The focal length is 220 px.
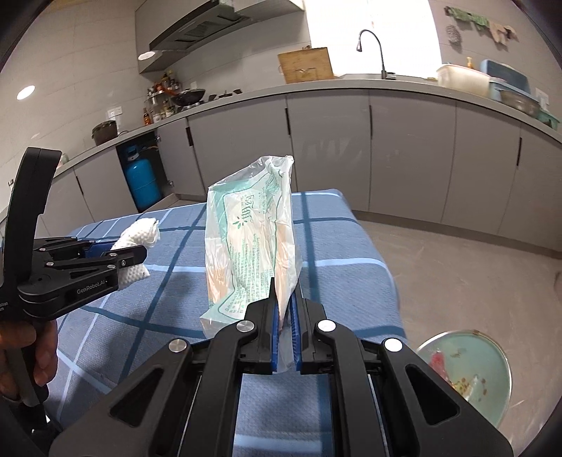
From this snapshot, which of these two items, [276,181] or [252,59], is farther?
[252,59]

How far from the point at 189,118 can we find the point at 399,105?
1332 mm

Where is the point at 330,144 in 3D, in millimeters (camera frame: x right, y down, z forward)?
(246, -436, 1010)

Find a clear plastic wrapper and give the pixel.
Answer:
(253, 246)

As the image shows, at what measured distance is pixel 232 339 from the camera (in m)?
0.071

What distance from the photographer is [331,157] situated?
104.9 centimetres

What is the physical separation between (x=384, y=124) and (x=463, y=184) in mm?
497

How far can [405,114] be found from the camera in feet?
2.448

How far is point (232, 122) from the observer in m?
1.183

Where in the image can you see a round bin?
(467, 373)

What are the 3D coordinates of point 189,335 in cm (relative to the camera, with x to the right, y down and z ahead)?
(-10.0, 11.3, 20.0)

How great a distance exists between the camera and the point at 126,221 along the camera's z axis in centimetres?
47.5

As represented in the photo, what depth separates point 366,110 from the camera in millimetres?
829

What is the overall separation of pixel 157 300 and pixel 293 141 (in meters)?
1.049

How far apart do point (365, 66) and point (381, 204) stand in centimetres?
99.3

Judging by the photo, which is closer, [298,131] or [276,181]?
[276,181]

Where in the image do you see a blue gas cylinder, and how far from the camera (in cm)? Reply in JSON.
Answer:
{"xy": [142, 183], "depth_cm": 160.1}

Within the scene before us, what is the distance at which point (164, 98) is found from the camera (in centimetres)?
182.0

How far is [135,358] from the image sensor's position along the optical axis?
171 mm

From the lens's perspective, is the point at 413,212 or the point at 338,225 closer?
the point at 338,225
